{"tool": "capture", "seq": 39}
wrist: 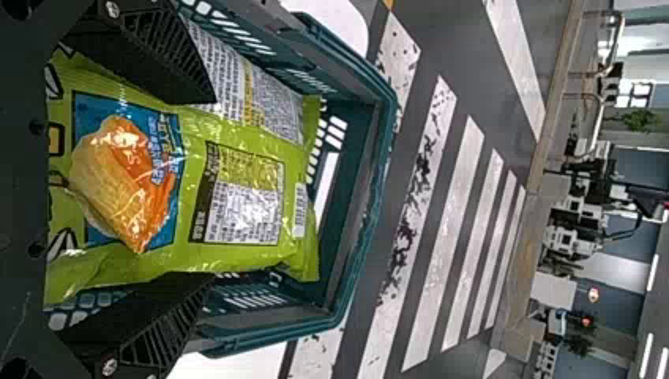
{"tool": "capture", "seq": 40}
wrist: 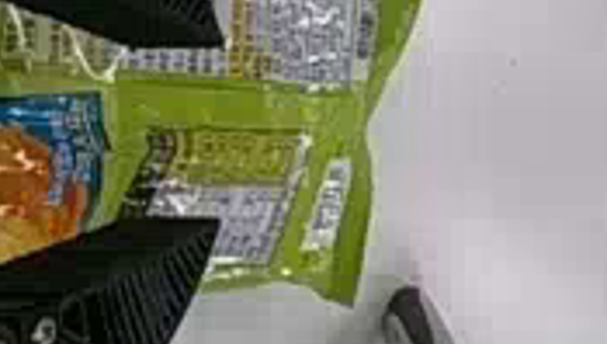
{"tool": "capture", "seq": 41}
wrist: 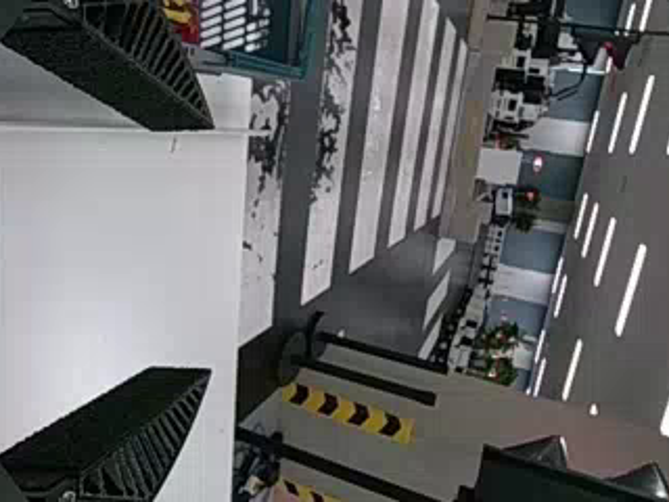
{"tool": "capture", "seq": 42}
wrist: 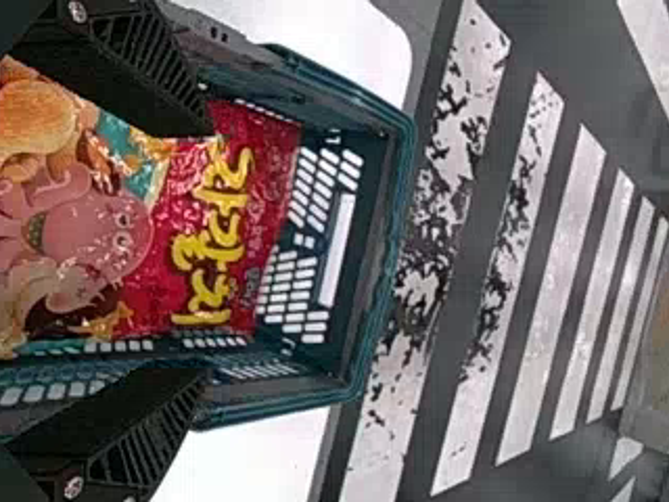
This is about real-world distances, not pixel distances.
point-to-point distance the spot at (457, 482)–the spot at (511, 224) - 1.47 m.
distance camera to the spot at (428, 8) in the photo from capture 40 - 0.39 m.
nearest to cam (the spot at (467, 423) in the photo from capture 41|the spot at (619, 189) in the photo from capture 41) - The spot at (467, 423) in the photo from capture 41.
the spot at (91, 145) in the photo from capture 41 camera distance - 0.43 m.
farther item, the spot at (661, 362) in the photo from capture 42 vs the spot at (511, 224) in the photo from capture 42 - The spot at (661, 362) in the photo from capture 42.
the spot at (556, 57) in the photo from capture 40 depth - 0.48 m.
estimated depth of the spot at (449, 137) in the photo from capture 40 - 0.44 m.
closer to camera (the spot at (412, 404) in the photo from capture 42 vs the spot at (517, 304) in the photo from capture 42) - The spot at (412, 404) in the photo from capture 42.
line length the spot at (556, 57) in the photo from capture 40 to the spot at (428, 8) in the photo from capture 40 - 0.14 m.
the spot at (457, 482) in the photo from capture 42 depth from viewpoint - 2.49 m.
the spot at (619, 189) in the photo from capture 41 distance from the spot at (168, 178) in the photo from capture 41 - 8.78 m.
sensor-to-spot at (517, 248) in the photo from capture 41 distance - 13.74 m.
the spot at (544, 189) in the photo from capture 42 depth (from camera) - 2.53 m.
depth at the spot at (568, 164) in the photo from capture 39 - 6.51 m.
